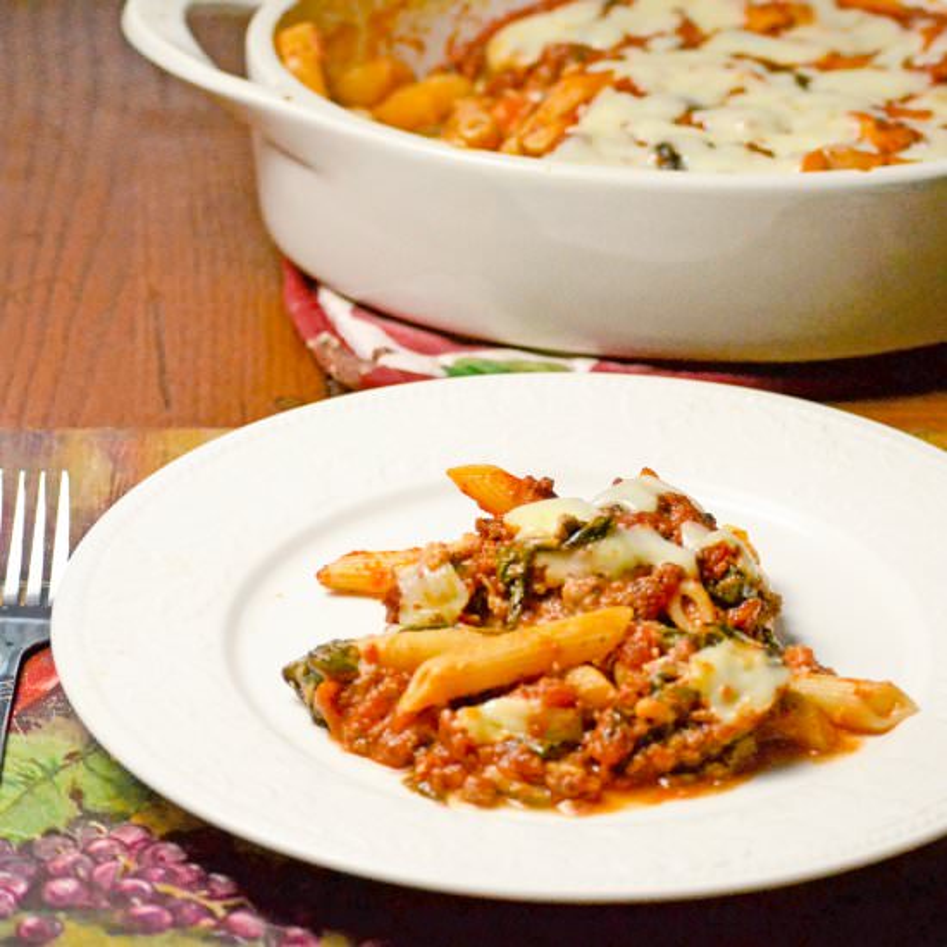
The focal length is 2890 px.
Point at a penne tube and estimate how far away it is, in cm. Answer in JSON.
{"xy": [515, 656], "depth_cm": 67.0}
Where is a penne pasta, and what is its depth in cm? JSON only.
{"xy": [577, 655], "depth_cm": 67.0}
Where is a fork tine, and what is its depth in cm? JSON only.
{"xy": [61, 534], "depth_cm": 78.9}
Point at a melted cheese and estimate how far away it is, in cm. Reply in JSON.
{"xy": [617, 555], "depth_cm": 69.6}
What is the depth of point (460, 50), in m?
1.14
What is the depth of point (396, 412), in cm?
82.6
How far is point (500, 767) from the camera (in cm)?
65.4
